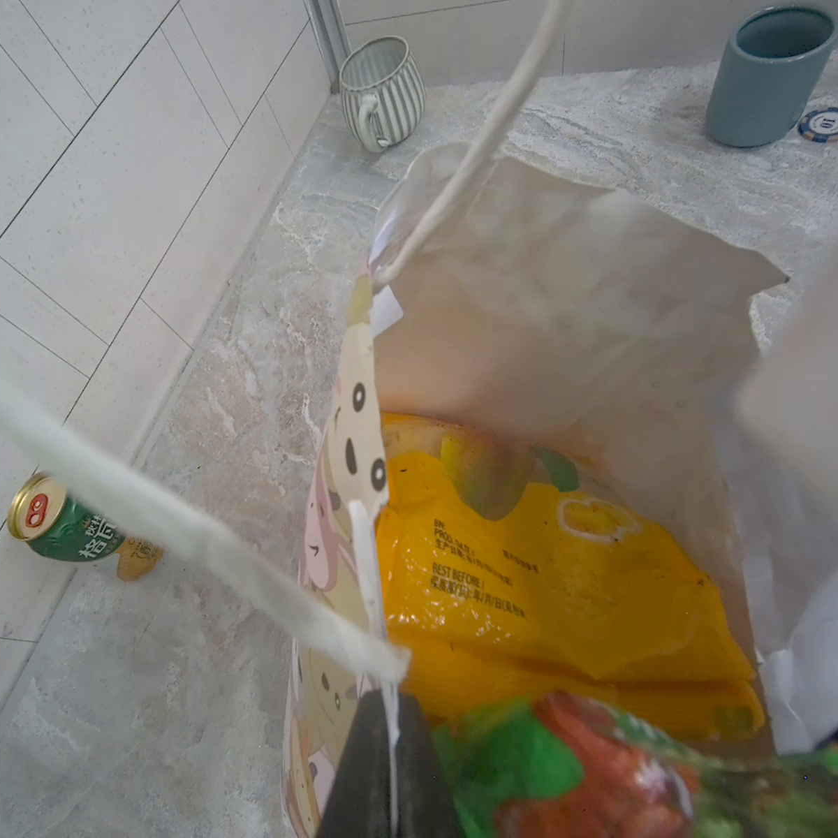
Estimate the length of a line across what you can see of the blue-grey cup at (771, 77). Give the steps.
Real size ≈ 8.1 cm
Edges: (723, 54), (809, 96)
Size in pixels = √((809 - 723)² + (96 - 54)²) = 96 px
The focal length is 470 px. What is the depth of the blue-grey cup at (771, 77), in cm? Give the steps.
Depth = focal length × real size / size in pixels = 470 × 8.1 / 96 = 39.7 cm
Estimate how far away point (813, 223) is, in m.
0.395
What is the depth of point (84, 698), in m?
0.410
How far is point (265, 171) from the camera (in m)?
0.625
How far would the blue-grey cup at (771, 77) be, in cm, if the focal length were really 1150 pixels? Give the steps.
Depth = focal length × real size / size in pixels = 1150 × 8.1 / 96 = 97.0 cm
